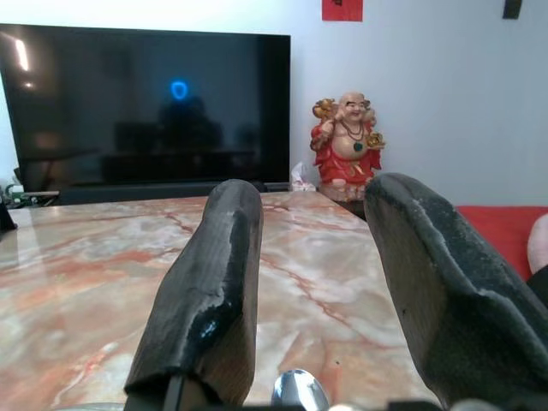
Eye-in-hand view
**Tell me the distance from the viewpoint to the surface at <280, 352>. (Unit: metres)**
0.306 m

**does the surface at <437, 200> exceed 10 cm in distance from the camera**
no

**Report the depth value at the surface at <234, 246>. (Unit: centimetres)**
6.6 cm

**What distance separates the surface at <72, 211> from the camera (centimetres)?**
78.7 cm

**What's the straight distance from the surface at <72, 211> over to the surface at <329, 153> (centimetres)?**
101.8 cm

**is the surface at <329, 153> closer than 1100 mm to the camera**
no

